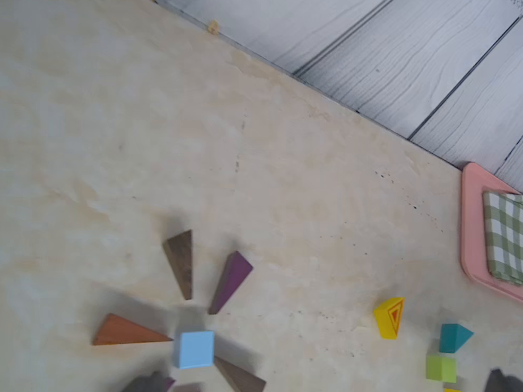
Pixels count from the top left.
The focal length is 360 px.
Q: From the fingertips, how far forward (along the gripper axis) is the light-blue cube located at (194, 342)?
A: 6.8in.
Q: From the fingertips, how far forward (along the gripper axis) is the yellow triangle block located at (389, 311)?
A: 11.6in.
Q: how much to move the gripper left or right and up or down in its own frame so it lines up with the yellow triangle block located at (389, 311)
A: Right: 3.9in, down: 10.6in.
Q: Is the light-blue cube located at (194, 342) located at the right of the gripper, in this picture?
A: Nope.
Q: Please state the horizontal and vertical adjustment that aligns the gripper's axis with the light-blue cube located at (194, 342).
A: Left: 4.4in, down: 7.3in.
